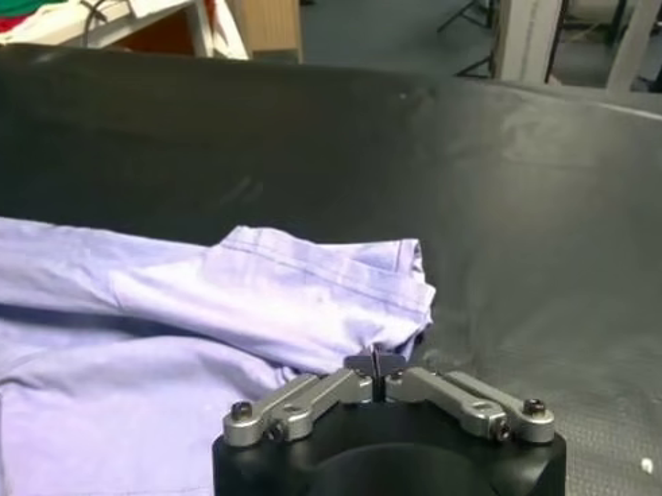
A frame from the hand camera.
Tell me how far it is between the spot at (92, 364) and the spot at (247, 206).
a: 16.8 cm
b: 11.6 cm
a
the depth at the spot at (450, 169)?
a: 39.7 cm
b: 8.7 cm
c: 18.6 cm
a
Work out how far the spot at (173, 59) is from the camera's viewpoint.
a: 37.3 cm
b: 64.0 cm
c: 109.7 cm
b
